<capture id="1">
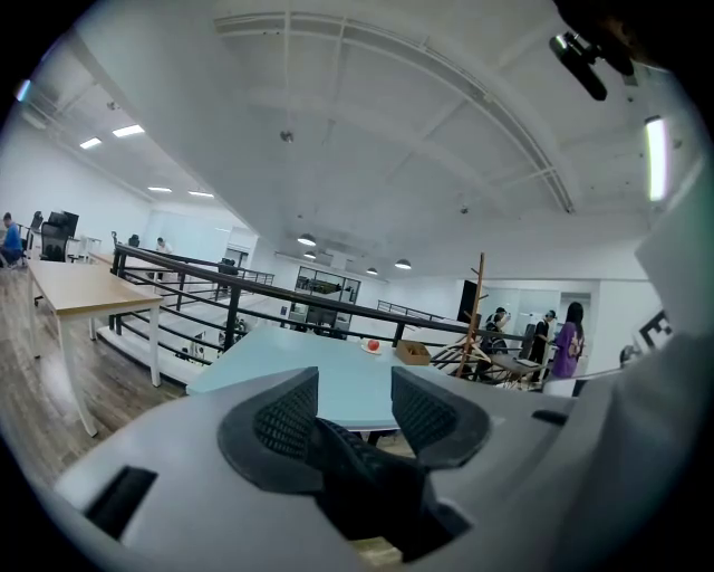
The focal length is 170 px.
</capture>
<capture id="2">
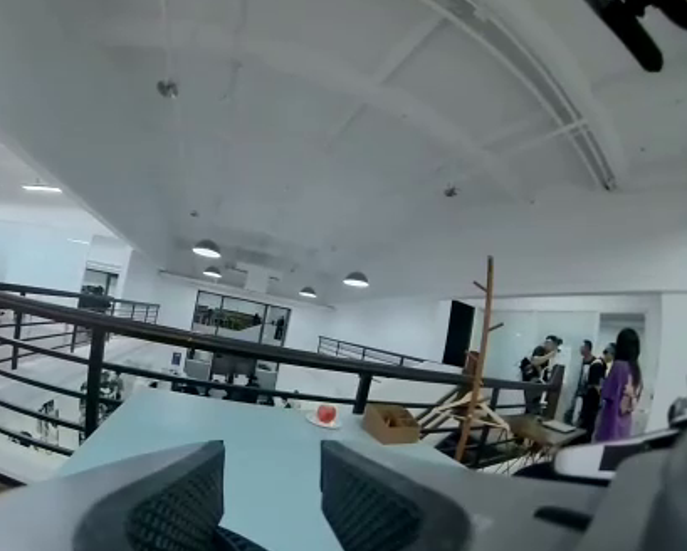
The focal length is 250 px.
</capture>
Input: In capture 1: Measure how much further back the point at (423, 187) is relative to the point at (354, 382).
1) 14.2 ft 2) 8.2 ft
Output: 2) 8.2 ft
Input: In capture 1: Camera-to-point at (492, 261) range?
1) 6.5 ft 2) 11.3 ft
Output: 2) 11.3 ft
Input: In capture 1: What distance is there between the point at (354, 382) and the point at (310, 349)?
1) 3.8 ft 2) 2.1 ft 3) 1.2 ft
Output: 3) 1.2 ft
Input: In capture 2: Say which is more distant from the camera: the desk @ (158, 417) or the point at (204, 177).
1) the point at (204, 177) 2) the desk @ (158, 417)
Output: 1) the point at (204, 177)
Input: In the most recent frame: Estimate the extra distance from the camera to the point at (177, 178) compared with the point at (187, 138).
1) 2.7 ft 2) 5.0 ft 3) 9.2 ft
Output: 1) 2.7 ft
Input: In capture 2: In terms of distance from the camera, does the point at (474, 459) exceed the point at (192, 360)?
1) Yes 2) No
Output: 2) No
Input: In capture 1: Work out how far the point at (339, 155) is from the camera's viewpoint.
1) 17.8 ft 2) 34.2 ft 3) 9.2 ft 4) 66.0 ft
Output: 3) 9.2 ft
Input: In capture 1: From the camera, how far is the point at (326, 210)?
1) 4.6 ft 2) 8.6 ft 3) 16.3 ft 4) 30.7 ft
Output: 3) 16.3 ft
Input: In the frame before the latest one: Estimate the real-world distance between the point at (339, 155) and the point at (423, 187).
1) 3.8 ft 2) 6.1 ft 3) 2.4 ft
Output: 2) 6.1 ft
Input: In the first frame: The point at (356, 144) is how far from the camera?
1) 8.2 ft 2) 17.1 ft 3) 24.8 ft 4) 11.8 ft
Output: 1) 8.2 ft
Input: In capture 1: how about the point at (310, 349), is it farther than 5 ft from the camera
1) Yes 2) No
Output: 2) No
